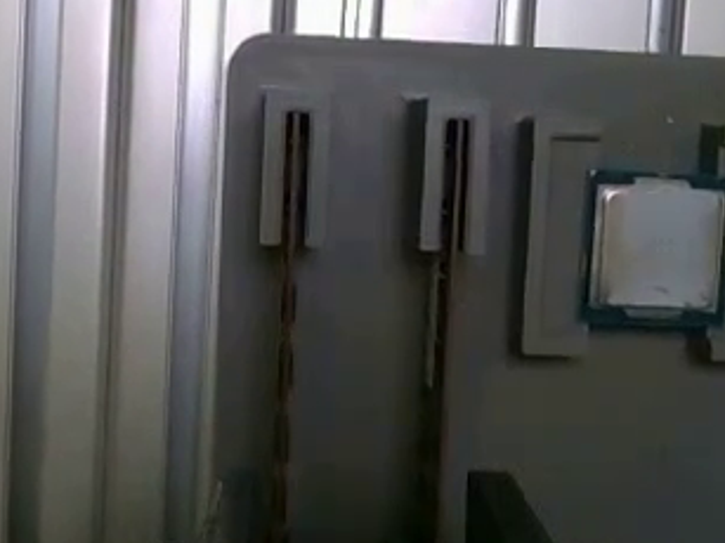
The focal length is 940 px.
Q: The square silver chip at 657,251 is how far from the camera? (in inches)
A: Roughly 8.9 in.
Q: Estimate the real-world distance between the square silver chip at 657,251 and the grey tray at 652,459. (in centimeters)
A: Roughly 5.6 cm in a straight line.
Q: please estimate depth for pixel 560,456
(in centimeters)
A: The camera is 24.3 cm from pixel 560,456.
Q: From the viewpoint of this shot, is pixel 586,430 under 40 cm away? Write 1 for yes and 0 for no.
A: 1
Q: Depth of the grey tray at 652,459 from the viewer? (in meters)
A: Roughly 0.246 m from the viewpoint.
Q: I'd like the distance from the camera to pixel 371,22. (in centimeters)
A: It's 23.0 cm away.
